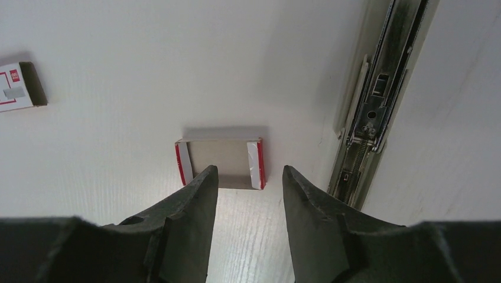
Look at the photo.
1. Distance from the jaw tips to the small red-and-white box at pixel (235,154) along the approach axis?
Approx. 3.4 cm.
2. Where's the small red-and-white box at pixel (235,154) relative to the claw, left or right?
It's left for the small red-and-white box at pixel (235,154).
